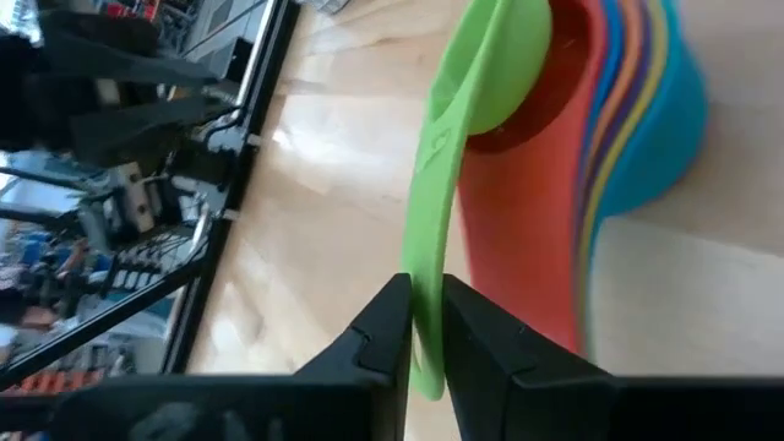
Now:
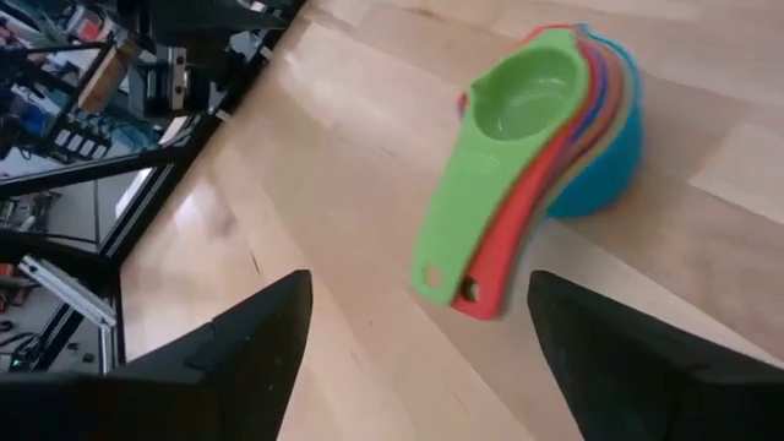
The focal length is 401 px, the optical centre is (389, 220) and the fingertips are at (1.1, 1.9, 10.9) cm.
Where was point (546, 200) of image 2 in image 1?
[593, 199]
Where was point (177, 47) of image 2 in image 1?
[122, 165]
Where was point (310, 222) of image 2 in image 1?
[332, 301]
